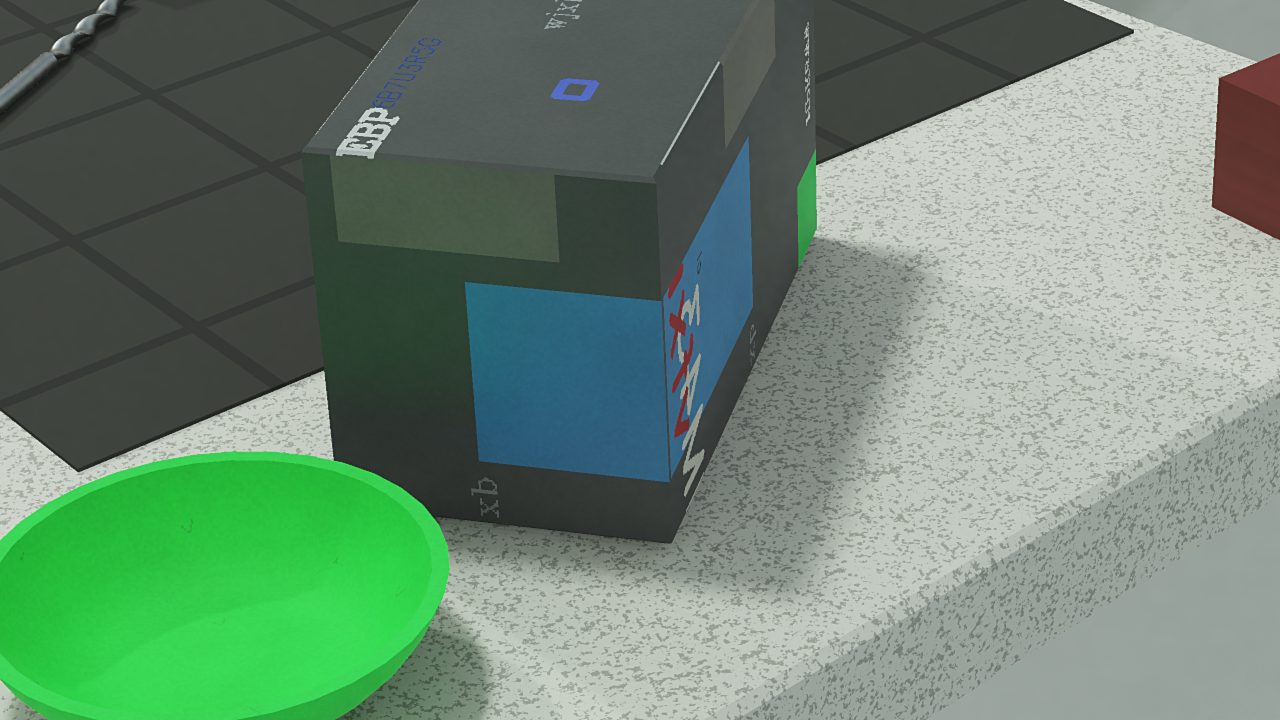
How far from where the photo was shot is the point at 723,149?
58.9 centimetres

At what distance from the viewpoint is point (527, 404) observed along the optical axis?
0.57 metres

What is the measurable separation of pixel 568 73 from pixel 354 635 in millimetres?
108

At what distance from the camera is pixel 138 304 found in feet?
2.19

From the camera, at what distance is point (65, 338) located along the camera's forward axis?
2.150ft

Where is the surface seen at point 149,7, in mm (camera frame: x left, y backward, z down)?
(121, -795, -87)

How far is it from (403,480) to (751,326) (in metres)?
0.08

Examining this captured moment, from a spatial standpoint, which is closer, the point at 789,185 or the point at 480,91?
the point at 480,91

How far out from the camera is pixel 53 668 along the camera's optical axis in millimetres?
545

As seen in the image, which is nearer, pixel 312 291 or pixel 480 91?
pixel 480 91

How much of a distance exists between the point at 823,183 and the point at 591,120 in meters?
0.15

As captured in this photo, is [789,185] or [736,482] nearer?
[736,482]

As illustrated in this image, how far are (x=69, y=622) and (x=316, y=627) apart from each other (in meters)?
0.04

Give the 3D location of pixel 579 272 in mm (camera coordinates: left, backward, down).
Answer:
(10, -557, -15)

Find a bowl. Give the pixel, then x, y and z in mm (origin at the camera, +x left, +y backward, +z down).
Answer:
(217,591), at (74, -569, 41)

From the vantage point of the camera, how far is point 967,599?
22.67 inches

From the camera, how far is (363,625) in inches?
21.90

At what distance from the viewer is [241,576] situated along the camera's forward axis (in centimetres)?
57.1
